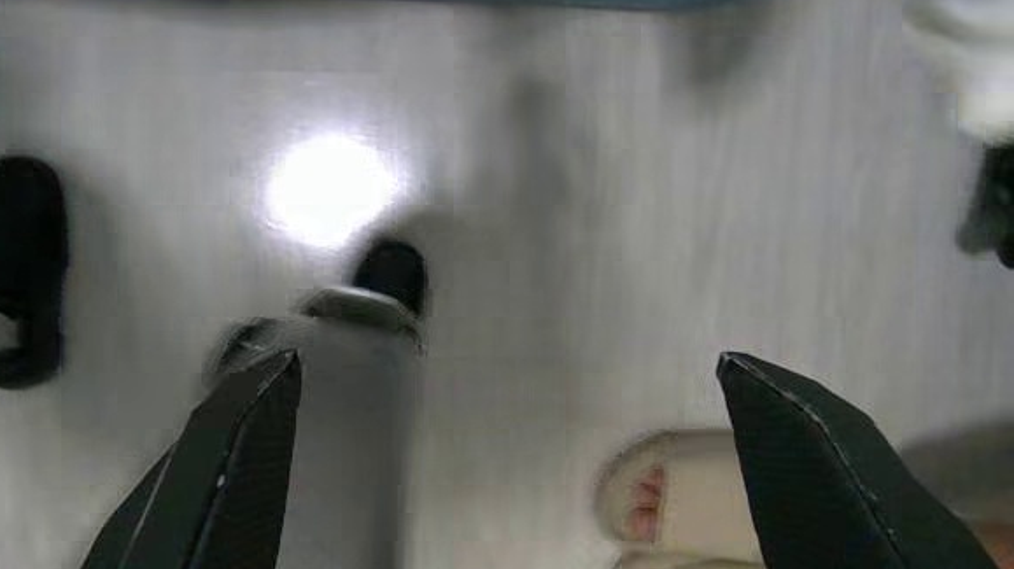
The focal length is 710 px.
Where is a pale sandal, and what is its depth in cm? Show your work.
Position in the image: (704, 520)
Edges: (678, 433), (678, 554)
Apparent size = 554 − 433 = 121 px
Actual size ≈ 10.1 cm
Depth = focal length × actual size / apparent size = 710 × 10.1 / 121 = 59.3 cm
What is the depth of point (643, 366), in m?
0.62
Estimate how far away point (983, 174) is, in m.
0.61
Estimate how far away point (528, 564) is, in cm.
65.4
